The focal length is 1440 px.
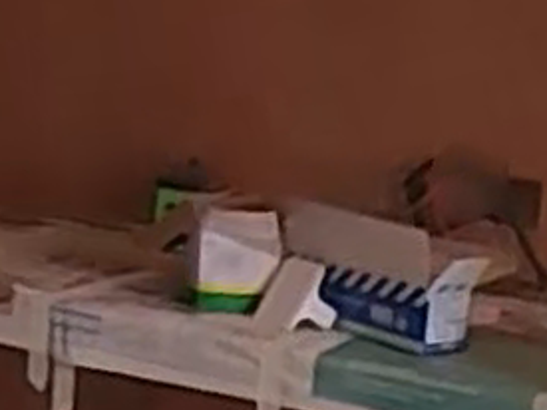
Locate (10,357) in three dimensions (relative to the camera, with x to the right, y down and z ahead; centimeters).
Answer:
(-28.9, 16.7, 156.5)

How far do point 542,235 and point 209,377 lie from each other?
53.6 cm

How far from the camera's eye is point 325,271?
1525 millimetres

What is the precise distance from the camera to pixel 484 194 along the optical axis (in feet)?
5.837

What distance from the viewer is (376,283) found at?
150.1cm

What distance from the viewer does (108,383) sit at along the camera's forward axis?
1520mm

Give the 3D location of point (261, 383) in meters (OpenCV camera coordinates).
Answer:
(-0.012, 0.178, 1.441)

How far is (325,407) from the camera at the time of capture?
142.1 centimetres

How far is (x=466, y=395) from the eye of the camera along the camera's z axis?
1.377 m

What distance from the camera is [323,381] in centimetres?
143.9

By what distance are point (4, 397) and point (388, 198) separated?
575mm

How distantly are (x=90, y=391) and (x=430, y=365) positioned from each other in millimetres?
364

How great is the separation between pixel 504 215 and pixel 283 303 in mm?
371

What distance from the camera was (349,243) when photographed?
1.520 metres

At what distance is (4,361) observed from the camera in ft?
5.150

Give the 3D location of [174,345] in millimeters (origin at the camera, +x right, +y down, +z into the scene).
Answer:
(-102, 144, 1479)
